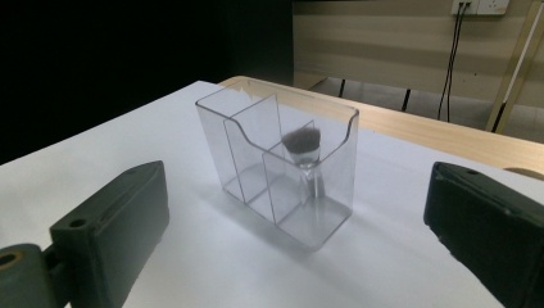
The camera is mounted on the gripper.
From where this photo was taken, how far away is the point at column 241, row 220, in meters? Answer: 0.257 m
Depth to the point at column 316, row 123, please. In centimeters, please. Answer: 22.8 cm
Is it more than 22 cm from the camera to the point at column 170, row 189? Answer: yes
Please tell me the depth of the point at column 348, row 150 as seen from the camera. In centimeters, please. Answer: 19.6 cm
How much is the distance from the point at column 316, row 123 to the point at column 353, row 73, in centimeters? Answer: 139.2 cm
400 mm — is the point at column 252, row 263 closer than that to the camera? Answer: yes
